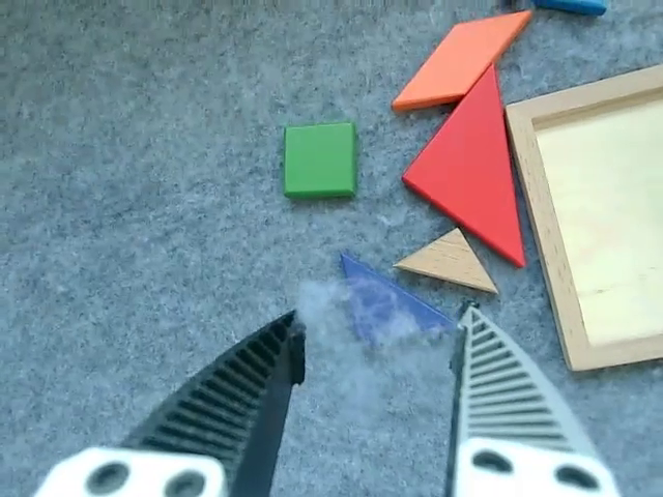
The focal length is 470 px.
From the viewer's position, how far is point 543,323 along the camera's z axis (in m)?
0.207

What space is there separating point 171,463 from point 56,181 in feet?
0.796

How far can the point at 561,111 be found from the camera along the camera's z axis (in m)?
0.205

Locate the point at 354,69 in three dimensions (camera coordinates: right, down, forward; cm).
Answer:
(1.2, -9.0, 23.4)

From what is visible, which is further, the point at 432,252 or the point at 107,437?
the point at 107,437

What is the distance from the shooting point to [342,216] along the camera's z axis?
22.9cm

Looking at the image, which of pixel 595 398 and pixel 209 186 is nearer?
pixel 595 398

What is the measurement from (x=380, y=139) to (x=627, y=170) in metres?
0.109

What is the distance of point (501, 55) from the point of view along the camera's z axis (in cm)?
21.9

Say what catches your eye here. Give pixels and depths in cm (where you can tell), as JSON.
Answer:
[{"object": "dark blue triangle", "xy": [385, 305]}, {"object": "green square", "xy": [320, 158], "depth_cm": 22.4}, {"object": "orange parallelogram", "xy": [461, 57], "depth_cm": 21.7}]

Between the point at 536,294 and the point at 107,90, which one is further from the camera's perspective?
the point at 107,90

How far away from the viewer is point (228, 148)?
0.245 metres

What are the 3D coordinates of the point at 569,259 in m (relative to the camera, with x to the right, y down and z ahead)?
(0.103, 0.004, 0.204)

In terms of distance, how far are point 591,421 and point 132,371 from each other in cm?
21.9

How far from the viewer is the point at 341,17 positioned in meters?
0.239

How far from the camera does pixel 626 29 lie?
0.690 ft

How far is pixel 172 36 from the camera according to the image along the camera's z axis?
10.17 inches
